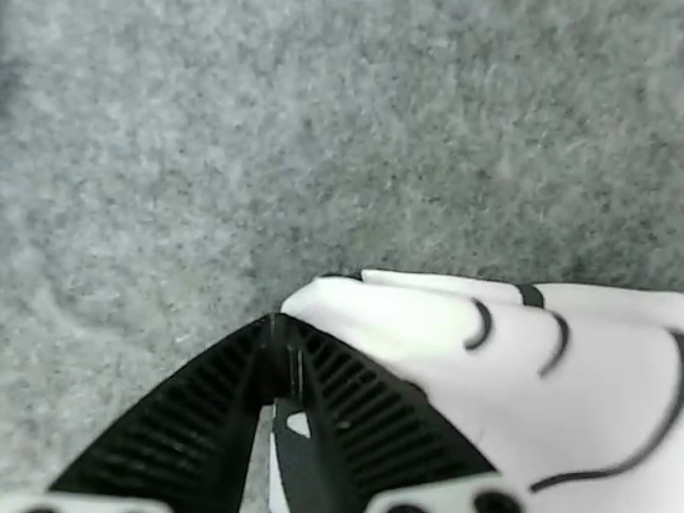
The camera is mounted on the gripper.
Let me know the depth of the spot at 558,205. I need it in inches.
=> 4.8 in
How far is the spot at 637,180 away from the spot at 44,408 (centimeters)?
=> 13.9 cm
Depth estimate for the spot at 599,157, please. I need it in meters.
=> 0.121 m
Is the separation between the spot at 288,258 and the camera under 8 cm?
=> No
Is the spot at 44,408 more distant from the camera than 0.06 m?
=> Yes
